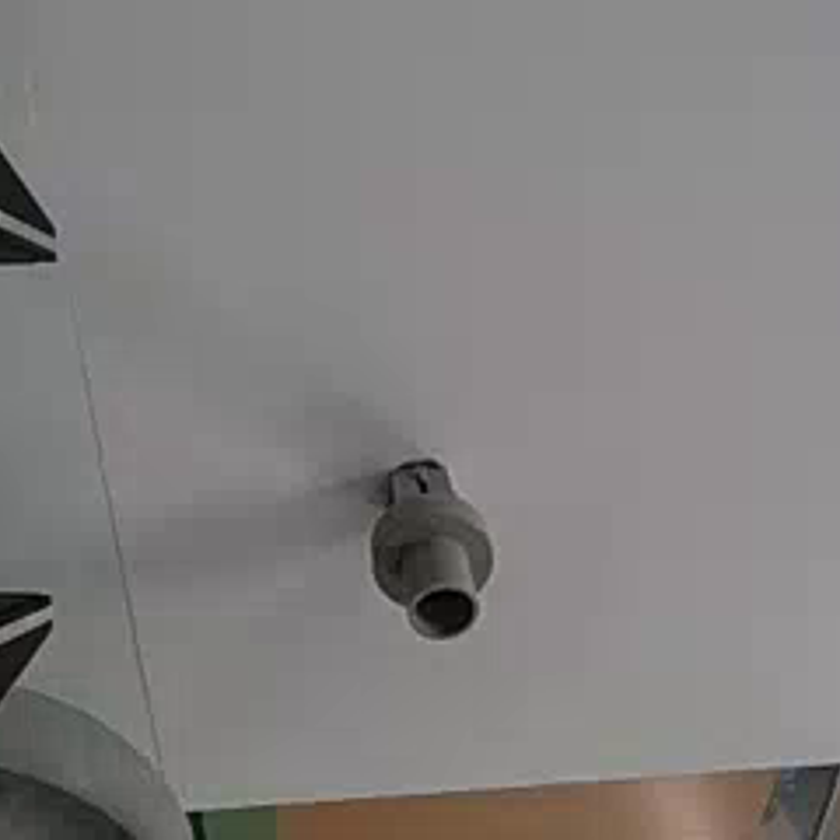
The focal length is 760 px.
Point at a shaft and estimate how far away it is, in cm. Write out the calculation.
Position in the image: (439, 558)
Edges: (378, 587), (477, 515)
Apparent size = √((477 - 378)² + (587 - 515)²) = 122 px
Physical size ≈ 6.7 cm
Depth = focal length × physical size / apparent size = 760 × 6.7 / 122 = 41.7 cm
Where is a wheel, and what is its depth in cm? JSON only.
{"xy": [89, 754], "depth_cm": 31.6}
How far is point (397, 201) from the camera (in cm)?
40.9
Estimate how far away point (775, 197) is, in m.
0.422
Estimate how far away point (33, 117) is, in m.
0.378
